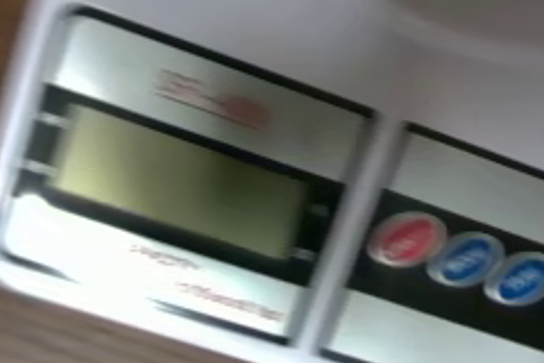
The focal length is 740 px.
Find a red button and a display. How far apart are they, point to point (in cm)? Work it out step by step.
Red button: at (406, 241), depth ≈ 16.3 cm
Display: at (130, 166), depth ≈ 15.4 cm
Gap across the image ≈ 6.1 cm
Depth gap = 16.3 - 15.4 = 0.9 cm
Distance = sqrt(gap across the image^2 + depth gap^2) = sqrt(6.1^2 + 0.9^2) = 6.2 cm
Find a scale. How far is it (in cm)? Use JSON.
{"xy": [357, 150], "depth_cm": 15.8}
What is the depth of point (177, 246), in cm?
15.8
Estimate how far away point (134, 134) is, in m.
0.15
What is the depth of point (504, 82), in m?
0.16
